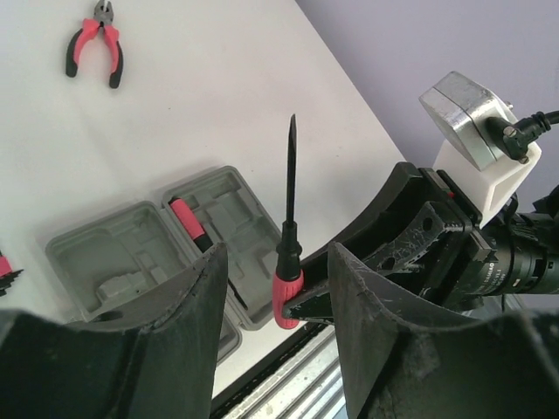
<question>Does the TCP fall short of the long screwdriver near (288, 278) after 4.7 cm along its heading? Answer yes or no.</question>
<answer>no</answer>
